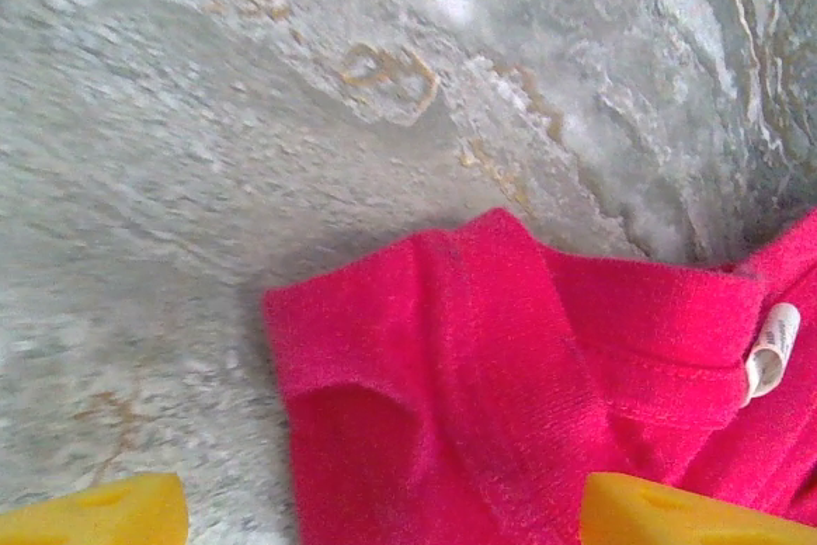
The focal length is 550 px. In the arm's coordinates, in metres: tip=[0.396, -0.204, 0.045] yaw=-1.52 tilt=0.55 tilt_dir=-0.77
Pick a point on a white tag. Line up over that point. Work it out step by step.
White tag: at (771, 350)
Going straight down, the gripper lands at: (335, 456)
Error right in the image: about 0.094 m
Error up in the image: about 0.019 m
Image right, in the arm's axes = (cos(yaw), sin(yaw)) = (cos(-1.52), sin(-1.52)) = (0.051, -0.999)
Image up, in the arm's axes = (-sin(yaw), cos(yaw)) = (0.999, 0.051)
Move = error right * image right + error up * image up = 0.094 * (0.051, -0.999) + 0.019 * (0.999, 0.051) = (0.024, -0.093) m
Target = tip + move = (0.396, -0.204) + (0.024, -0.093) = (0.420, -0.297) m
Length of the move = sqrt(0.024^2 + (-0.093)^2) = 0.096 m
Already lined up (within 0.02 m)? 0.096 >= 0.02, so no
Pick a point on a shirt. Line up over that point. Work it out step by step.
Shirt: at (480, 422)
Going straight down, the gripper lands at: (335, 456)
Error right in the image: about 0.028 m
Error up in the image: about 0.007 m
Image right, in the arm's axes = (cos(yaw), sin(yaw)) = (cos(-1.52), sin(-1.52)) = (0.051, -0.999)
Image up, in the arm's axes = (-sin(yaw), cos(yaw)) = (0.999, 0.051)
Move = error right * image right + error up * image up = 0.028 * (0.051, -0.999) + 0.007 * (0.999, 0.051) = (0.008, -0.028) m
Target = tip + move = (0.396, -0.204) + (0.008, -0.028) = (0.404, -0.232) m
Length of the move = sqrt(0.008^2 + (-0.028)^2) = 0.029 m
Already lined up (within 0.02 m)? 0.029 >= 0.02, so no
